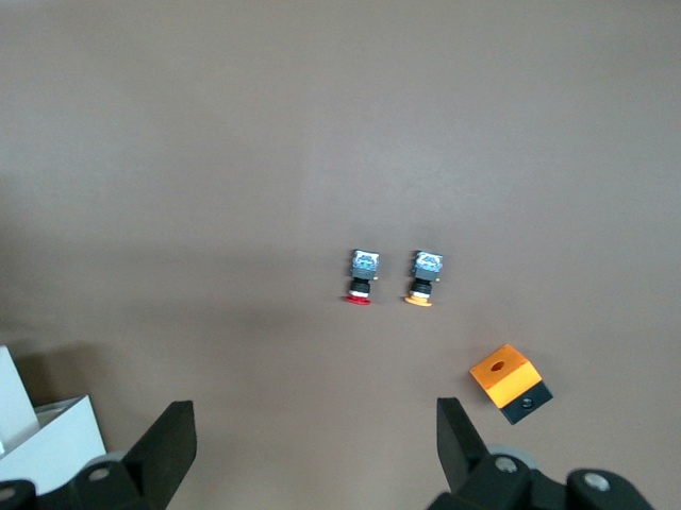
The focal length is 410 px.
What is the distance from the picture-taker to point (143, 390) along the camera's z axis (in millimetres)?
629

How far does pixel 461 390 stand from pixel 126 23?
72.2cm

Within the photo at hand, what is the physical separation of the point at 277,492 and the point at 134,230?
46.6cm

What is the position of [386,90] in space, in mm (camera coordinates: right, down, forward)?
(62, -234, 579)

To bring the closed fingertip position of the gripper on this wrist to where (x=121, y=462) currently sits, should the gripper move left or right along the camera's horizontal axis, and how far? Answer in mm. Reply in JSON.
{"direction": "left", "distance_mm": 51}

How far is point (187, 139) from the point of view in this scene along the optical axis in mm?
585

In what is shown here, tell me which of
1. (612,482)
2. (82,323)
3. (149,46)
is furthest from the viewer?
(82,323)

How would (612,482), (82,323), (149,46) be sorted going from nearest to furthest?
(612,482) → (149,46) → (82,323)

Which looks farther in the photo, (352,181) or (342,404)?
(342,404)

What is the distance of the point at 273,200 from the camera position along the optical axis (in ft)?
1.960

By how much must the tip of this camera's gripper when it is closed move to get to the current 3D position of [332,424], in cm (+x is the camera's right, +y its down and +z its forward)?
(-0.6, 20.3, 47.8)

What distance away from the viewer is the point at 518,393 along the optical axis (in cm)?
55.7

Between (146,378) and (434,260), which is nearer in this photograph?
(434,260)

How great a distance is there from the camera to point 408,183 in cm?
59.6

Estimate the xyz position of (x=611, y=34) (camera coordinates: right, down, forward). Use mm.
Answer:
(376, -312, 573)

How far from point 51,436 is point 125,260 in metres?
0.247

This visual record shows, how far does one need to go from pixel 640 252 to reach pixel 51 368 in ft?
2.982

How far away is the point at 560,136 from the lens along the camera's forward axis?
59.0cm

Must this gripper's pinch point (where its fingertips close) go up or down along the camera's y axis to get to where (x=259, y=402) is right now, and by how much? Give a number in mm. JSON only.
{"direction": "down", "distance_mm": 166}

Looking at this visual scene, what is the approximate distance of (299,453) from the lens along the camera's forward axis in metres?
0.647

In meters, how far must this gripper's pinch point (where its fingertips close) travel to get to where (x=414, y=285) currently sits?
0.449

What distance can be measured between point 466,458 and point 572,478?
0.087ft

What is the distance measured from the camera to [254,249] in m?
0.606

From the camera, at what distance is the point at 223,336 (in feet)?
2.038

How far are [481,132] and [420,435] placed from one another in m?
0.470

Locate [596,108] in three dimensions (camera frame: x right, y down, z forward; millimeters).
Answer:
(364, -213, 586)

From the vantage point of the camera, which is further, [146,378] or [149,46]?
[146,378]
